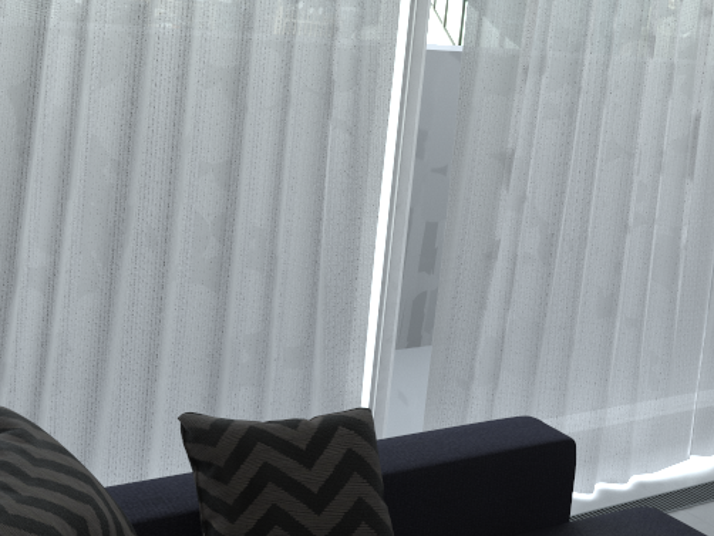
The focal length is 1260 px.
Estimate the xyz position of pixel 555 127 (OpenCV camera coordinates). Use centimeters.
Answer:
(56, -39, 351)

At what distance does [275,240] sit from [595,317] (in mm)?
1143

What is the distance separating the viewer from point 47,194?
2.84 metres

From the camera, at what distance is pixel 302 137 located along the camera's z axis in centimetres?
314

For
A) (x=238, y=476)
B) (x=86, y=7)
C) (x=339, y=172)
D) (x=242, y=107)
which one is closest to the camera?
(x=238, y=476)

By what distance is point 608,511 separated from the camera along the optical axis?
12.5 ft

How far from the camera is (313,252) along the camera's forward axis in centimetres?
319

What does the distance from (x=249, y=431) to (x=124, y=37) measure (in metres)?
0.94

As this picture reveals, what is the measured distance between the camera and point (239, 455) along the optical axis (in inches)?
95.5

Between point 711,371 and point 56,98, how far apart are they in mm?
2388

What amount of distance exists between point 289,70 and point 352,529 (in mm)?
1139

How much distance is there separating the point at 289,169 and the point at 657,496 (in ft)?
5.43

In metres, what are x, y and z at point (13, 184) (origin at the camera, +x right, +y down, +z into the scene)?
(-0.72, -0.18, 2.73)

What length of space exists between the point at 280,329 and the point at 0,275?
0.76 meters

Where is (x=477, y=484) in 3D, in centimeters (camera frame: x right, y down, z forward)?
(27, 47, 283)

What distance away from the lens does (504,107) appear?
3357mm

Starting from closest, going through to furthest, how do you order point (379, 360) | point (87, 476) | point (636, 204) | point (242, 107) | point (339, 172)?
point (87, 476) < point (242, 107) < point (339, 172) < point (379, 360) < point (636, 204)

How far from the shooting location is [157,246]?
9.81ft

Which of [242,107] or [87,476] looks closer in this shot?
[87,476]

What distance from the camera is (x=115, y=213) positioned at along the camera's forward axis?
2884 mm

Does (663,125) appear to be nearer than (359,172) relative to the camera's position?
No

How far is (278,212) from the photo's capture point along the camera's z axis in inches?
123
